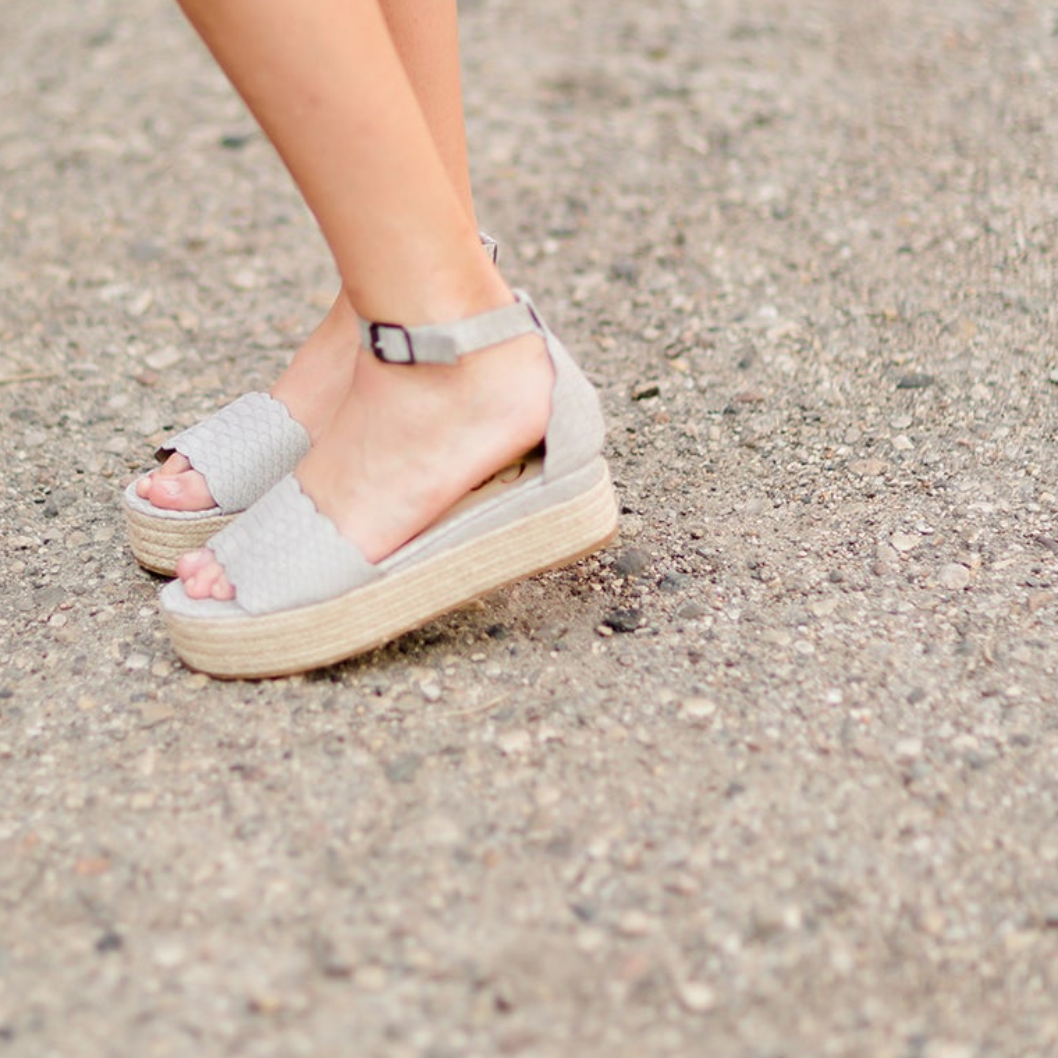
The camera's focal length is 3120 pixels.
<question>How far away from the viewer does the espadrille jute sole located at (404, 592) sit? Answer in metres. No need to be exact.</question>
<answer>1.6 metres</answer>
<question>Along the viewing direction, how far away is the spot at pixel (759, 796)? Answer in metres. No need to be exact.</question>
<answer>1.6 metres</answer>
<question>The platform wedge sandal located at (422, 574) — depth? Answer in metres. No need to be exact.</question>
<answer>1.6 metres</answer>
<question>Give me the depth of the spot at pixel (937, 240). Answer in metres. No need to be exact.</question>
<answer>2.1 metres</answer>
<question>Estimate how far from the lens the spot at pixel (441, 813) is. Answer in metres. No need to be exact.</question>
<answer>1.6 metres</answer>
